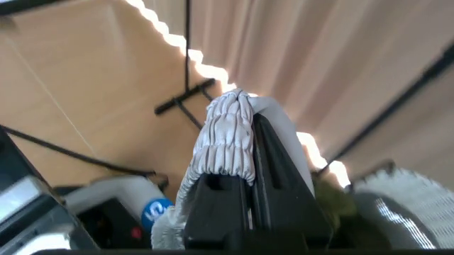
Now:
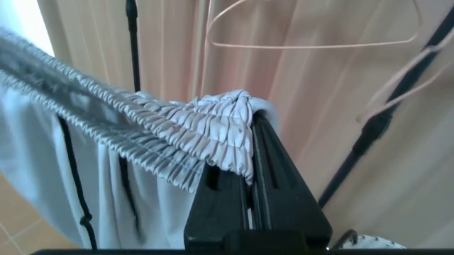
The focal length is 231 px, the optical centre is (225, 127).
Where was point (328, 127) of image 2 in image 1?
[391, 63]
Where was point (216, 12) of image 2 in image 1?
out of view
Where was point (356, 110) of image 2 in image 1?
[434, 45]
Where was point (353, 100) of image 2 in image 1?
[434, 33]
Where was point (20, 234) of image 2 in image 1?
[87, 129]
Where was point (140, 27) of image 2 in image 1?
out of view
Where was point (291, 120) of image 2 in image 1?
[350, 53]
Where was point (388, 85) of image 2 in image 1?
out of view
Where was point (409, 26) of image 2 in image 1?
out of view
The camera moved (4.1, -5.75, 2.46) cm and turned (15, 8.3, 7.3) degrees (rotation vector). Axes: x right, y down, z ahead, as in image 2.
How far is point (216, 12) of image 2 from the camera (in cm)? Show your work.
Same point in image 1: out of view, so can't triangulate
Estimated depth ~ 80.2 cm
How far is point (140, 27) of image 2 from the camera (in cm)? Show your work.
Same point in image 1: out of view, so can't triangulate
Estimated depth ~ 98.3 cm
